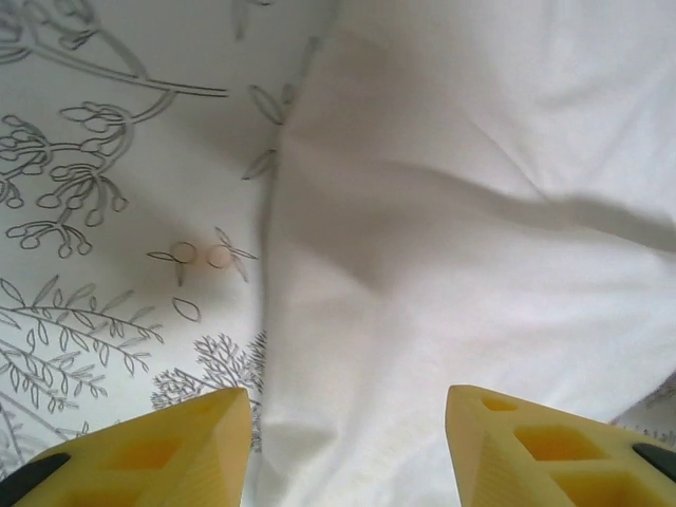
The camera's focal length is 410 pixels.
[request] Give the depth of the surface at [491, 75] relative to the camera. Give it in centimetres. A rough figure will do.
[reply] It's roughly 11 cm from the lens.
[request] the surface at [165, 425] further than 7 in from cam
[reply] no
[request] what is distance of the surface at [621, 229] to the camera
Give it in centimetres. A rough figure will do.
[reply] I'd say 16 cm.
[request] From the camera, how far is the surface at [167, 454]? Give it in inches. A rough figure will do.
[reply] Roughly 3 in.
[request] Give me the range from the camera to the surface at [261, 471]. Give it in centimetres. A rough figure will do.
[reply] 14 cm, roughly.
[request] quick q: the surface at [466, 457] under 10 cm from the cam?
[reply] yes
